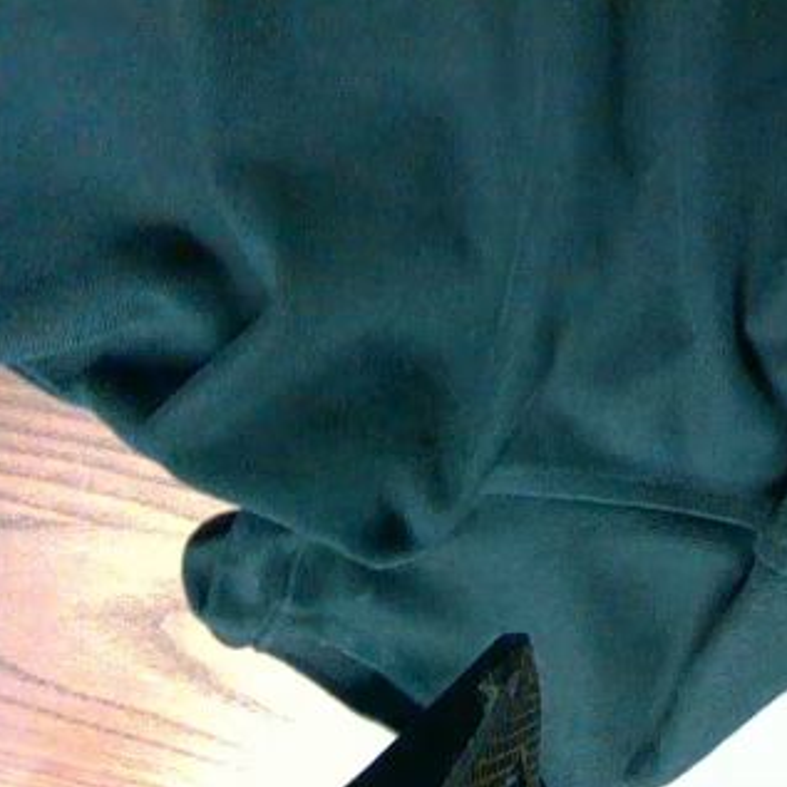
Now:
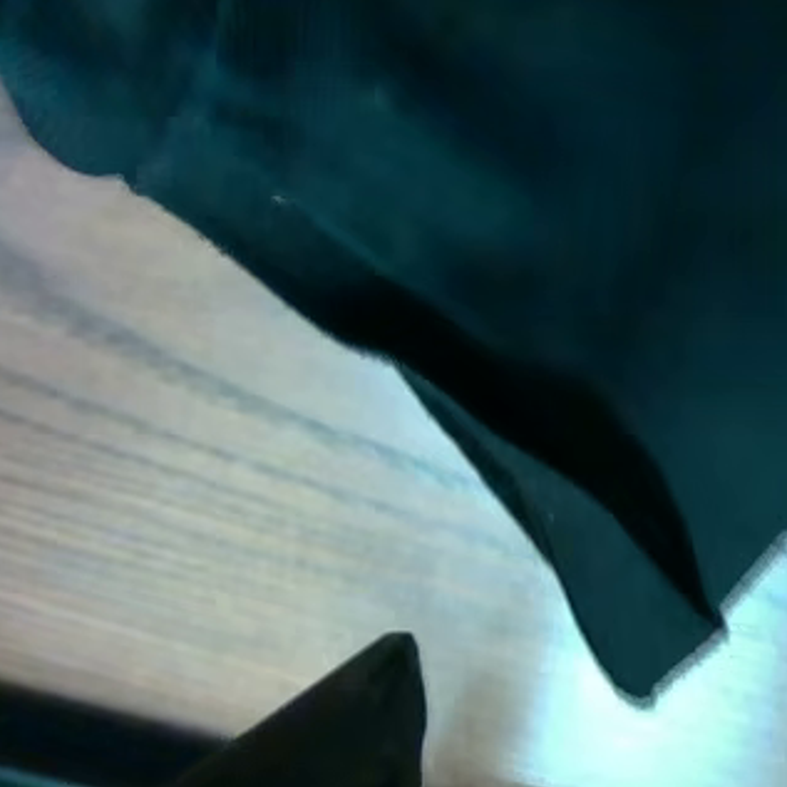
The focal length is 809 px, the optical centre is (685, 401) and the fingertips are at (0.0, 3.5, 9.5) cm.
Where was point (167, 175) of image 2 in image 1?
[270, 643]
